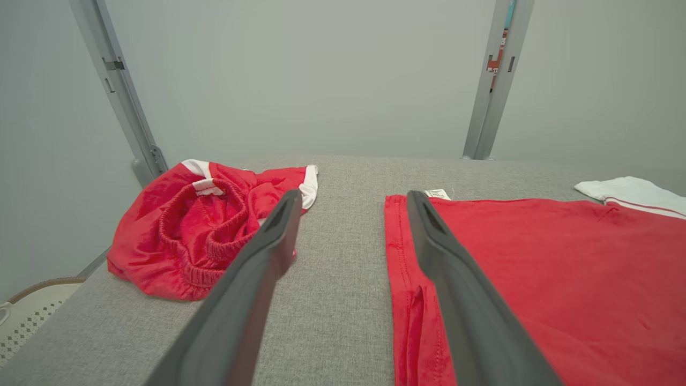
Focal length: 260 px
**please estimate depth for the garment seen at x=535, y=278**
222 millimetres

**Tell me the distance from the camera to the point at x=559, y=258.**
238 millimetres

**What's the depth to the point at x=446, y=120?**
702 millimetres

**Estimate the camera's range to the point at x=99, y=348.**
190 millimetres

